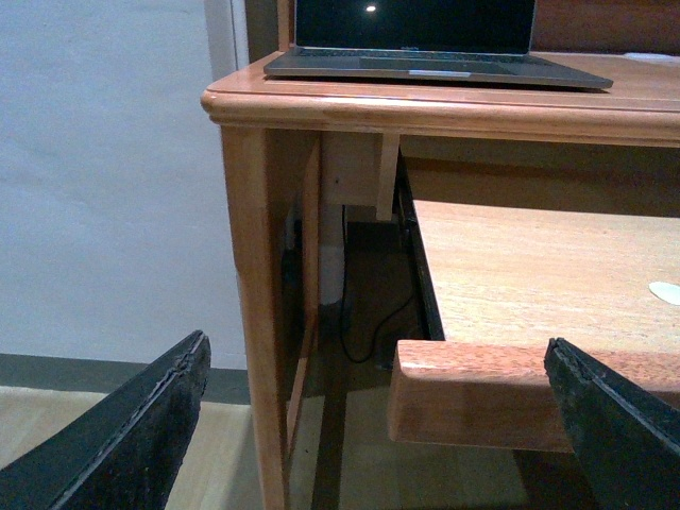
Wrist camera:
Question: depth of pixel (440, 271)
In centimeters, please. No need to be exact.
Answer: It's 26 centimeters away.

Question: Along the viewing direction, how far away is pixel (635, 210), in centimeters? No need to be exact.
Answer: 35 centimeters.

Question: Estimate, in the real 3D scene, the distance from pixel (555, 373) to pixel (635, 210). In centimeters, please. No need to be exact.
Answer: About 33 centimeters, straight-line.

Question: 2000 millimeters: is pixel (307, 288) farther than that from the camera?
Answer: No

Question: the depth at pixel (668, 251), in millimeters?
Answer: About 295 millimeters.

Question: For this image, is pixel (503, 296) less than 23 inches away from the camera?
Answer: Yes

